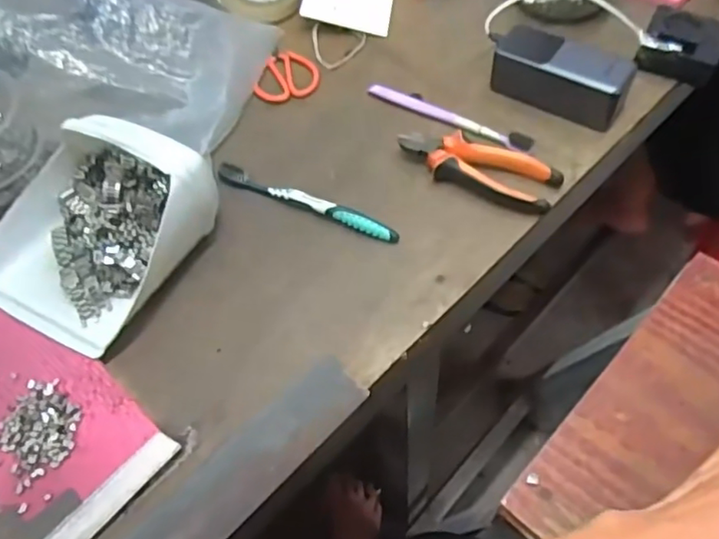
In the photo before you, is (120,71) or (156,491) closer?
(156,491)

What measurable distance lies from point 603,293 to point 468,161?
2.547 feet

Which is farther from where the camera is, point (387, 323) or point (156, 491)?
point (387, 323)

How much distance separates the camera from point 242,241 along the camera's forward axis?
536 mm

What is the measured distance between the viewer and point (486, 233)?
0.524 metres

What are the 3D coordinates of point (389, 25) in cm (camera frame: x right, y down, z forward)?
(3.5, -28.1, 69.4)

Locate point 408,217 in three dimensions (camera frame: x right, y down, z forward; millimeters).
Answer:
(44, -47, 539)

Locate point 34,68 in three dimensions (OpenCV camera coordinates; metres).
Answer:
(-0.302, -0.187, 0.570)

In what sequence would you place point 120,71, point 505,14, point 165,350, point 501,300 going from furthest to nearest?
point 501,300, point 505,14, point 120,71, point 165,350

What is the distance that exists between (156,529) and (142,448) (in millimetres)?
54

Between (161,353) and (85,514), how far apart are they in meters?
0.124

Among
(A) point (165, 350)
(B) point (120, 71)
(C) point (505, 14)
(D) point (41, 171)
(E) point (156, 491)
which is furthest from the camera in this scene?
(C) point (505, 14)

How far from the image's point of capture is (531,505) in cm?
43.1

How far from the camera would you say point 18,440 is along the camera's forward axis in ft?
1.414

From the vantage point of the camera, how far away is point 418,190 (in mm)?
553

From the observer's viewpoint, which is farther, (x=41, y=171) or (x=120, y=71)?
(x=120, y=71)

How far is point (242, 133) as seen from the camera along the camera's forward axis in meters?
0.605

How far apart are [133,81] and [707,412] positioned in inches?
23.24

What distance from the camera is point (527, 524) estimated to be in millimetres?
424

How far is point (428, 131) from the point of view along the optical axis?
0.581 metres

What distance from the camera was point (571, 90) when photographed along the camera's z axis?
584 millimetres

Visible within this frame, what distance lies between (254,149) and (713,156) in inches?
29.23

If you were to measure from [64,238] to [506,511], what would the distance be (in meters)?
0.414
